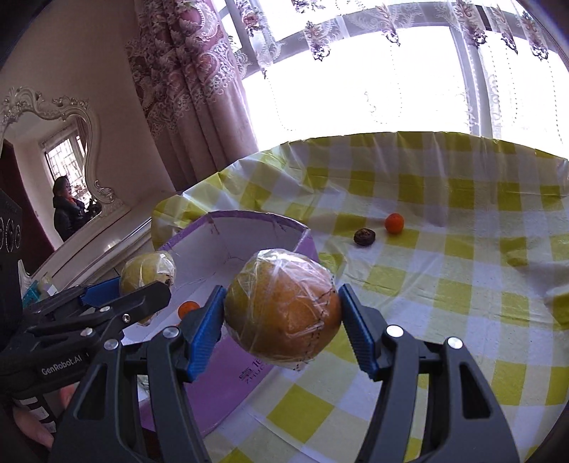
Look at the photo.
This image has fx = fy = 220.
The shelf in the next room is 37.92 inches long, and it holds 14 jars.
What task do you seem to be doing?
I seem to be moving a round, plastic-wrapped fruit into or out of a purple and white bin.

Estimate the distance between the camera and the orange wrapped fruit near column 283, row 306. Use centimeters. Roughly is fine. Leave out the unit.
9

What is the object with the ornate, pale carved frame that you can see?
It is a mirror.

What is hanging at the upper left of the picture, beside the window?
It is a patterned purple curtain.

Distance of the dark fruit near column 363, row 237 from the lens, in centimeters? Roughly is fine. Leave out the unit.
38

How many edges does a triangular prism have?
Nine edges

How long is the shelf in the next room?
The shelf is 37.92 inches long.

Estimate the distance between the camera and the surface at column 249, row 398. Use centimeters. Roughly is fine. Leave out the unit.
21

